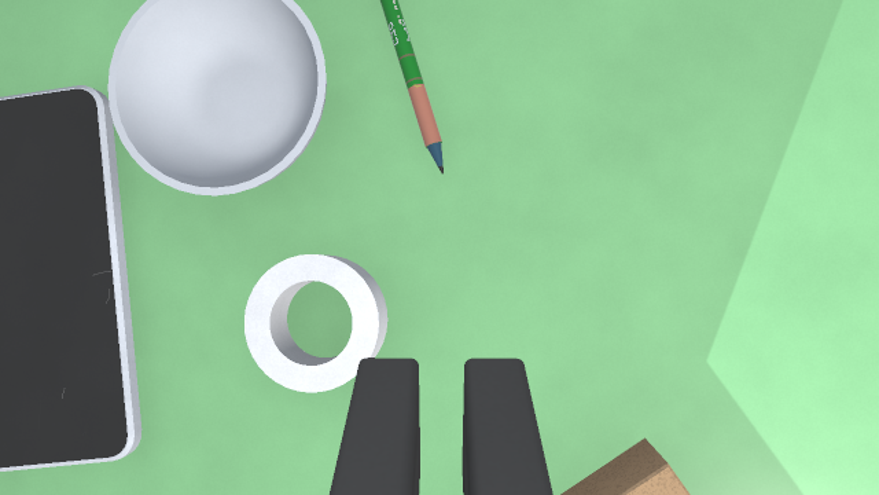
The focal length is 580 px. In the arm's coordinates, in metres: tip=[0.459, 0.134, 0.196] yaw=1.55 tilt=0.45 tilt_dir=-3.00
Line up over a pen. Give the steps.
Pen: at (414, 80)
Where the gripper would land: (470, 324)
Offset right in the picture ~ -0.022 m
Offset up in the picture ~ 0.098 m
Picture right, in the arm's axes = (cos(yaw), sin(yaw)) = (cos(1.55), sin(1.55)) = (0.021, 1.000)
Picture up, in the arm's axes = (-sin(yaw), cos(yaw)) = (-1.000, 0.021)
Move = offset right * picture right + offset up * picture up = -0.022 * (0.021, 1.000) + 0.098 * (-1.000, 0.021) = (-0.098, -0.020) m
Target = tip + move = (0.459, 0.134) + (-0.098, -0.020) = (0.361, 0.114) m
Distance to move = sqrt((-0.098)**2 + (-0.020)**2) = 0.100 m
Lined up before the move (within 0.02 m)? 0.100 >= 0.02, so no
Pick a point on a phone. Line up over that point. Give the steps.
Phone: at (63, 285)
Where the gripper would land: (470, 324)
Offset right in the picture ~ -0.166 m
Offset up in the picture ~ 0.016 m
Picture right, in the arm's axes = (cos(yaw), sin(yaw)) = (cos(1.55), sin(1.55)) = (0.021, 1.000)
Picture up, in the arm's axes = (-sin(yaw), cos(yaw)) = (-1.000, 0.021)
Move = offset right * picture right + offset up * picture up = -0.166 * (0.021, 1.000) + 0.016 * (-1.000, 0.021) = (-0.019, -0.166) m
Target = tip + move = (0.459, 0.134) + (-0.019, -0.166) = (0.440, -0.032) m
Distance to move = sqrt((-0.019)**2 + (-0.166)**2) = 0.167 m
Lined up before the move (within 0.02 m)? 0.167 >= 0.02, so no
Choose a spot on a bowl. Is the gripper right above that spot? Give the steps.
Bowl: at (217, 91)
Where the gripper would land: (470, 324)
Offset right in the picture ~ -0.104 m
Offset up in the picture ~ 0.096 m
Picture right, in the arm's axes = (cos(yaw), sin(yaw)) = (cos(1.55), sin(1.55)) = (0.021, 1.000)
Picture up, in the arm's axes = (-sin(yaw), cos(yaw)) = (-1.000, 0.021)
Move = offset right * picture right + offset up * picture up = -0.104 * (0.021, 1.000) + 0.096 * (-1.000, 0.021) = (-0.098, -0.102) m
Target = tip + move = (0.459, 0.134) + (-0.098, -0.102) = (0.361, 0.032) m
Distance to move = sqrt((-0.098)**2 + (-0.102)**2) = 0.141 m
Lined up (within 0.02 m)? 0.141 >= 0.02, so no
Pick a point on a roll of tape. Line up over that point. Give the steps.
Roll of tape: at (276, 333)
Where the gripper would land: (470, 324)
Offset right in the picture ~ -0.074 m
Offset up in the picture ~ -0.003 m
Picture right, in the arm's axes = (cos(yaw), sin(yaw)) = (cos(1.55), sin(1.55)) = (0.021, 1.000)
Picture up, in the arm's axes = (-sin(yaw), cos(yaw)) = (-1.000, 0.021)
Move = offset right * picture right + offset up * picture up = -0.074 * (0.021, 1.000) + (-0.003) * (-1.000, 0.021) = (0.001, -0.074) m
Target = tip + move = (0.459, 0.134) + (0.001, -0.074) = (0.460, 0.060) m
Distance to move = sqrt(0.001**2 + (-0.074)**2) = 0.074 m
Lined up before the move (within 0.02 m)? 0.074 >= 0.02, so no
